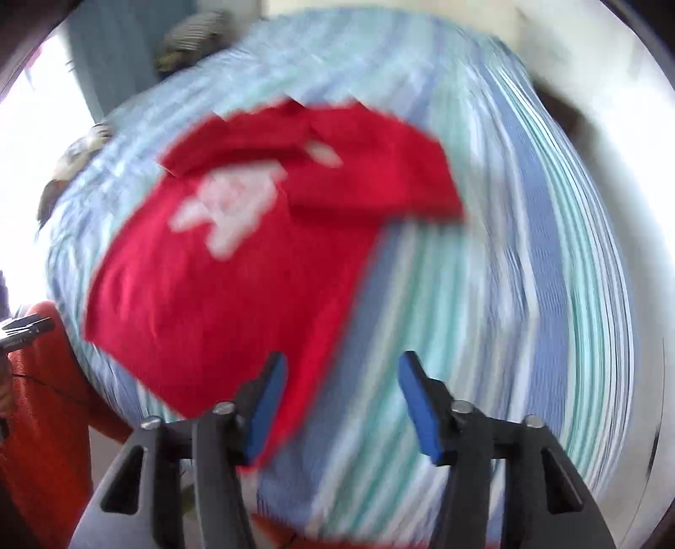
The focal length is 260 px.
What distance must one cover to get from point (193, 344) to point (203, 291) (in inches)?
2.05

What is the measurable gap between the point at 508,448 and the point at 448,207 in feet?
0.84

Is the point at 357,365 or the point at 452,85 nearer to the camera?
the point at 357,365

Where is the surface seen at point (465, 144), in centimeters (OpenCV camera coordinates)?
(19.5, -22.9, 32.6)

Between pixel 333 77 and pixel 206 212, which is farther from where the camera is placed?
pixel 333 77

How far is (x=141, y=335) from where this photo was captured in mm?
211

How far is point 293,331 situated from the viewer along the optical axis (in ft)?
0.69

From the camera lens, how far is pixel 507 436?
0.210ft

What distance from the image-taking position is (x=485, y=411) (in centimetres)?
17.5

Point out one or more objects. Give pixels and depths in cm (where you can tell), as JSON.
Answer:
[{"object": "sweater", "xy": [236, 270], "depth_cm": 23.4}, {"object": "orange garment", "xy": [42, 422]}, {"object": "white motif", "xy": [233, 207], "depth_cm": 27.5}]

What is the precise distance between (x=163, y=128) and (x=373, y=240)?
2.064ft

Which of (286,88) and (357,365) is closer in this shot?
(357,365)

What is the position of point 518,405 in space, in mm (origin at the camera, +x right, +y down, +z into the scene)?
(157, 101, 173)

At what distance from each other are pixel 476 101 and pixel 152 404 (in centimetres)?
78.7

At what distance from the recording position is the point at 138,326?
21.5 cm

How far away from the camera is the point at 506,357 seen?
0.633 ft

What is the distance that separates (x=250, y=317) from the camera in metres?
0.21

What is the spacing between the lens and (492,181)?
285mm
